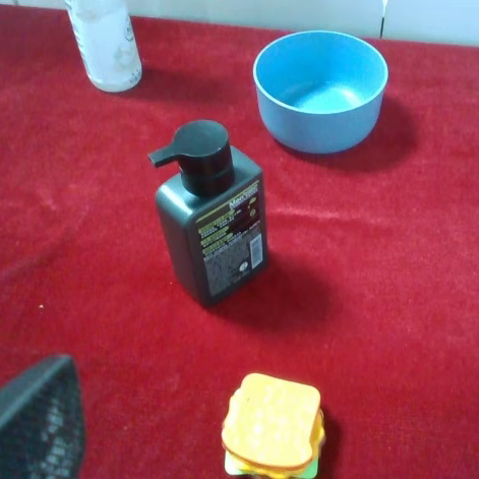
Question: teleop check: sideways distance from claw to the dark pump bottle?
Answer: For the dark pump bottle: 5.3 cm to the left.

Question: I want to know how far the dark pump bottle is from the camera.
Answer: It's roughly 36.2 cm from the lens.

